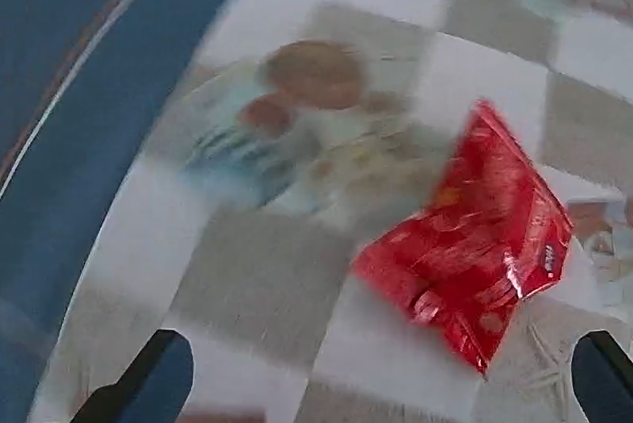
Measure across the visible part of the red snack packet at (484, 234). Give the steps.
Actual size ≈ 7.6 cm
Edges: (415, 324), (536, 169)
Apparent size = √((536 − 415)² + (324 − 169)²) = 197 px
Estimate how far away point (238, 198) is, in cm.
20.8
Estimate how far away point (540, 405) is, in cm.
18.1
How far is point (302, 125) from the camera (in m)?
0.224
